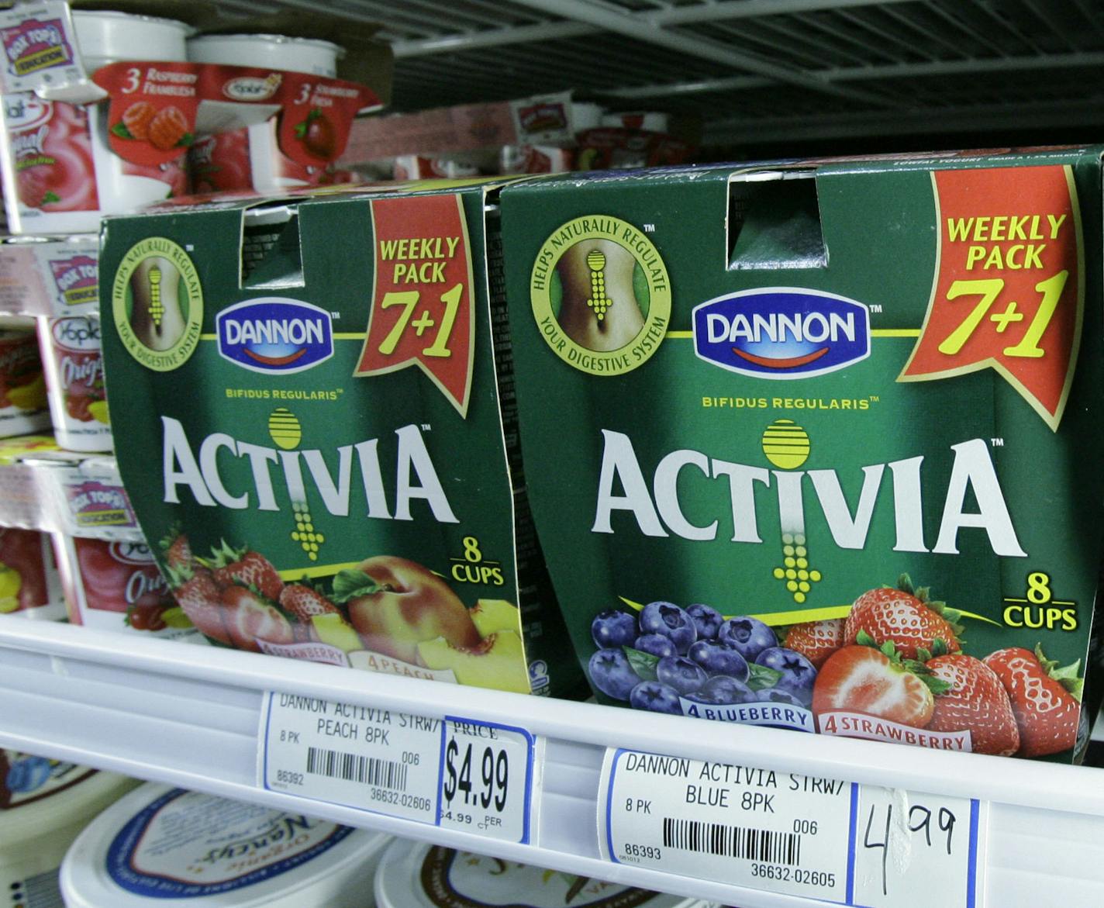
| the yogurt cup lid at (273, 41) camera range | 65.0 centimeters |
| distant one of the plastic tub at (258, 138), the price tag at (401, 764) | the plastic tub |
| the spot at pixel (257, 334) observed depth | 52.1 centimeters |
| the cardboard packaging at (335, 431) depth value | 51.5 centimeters |
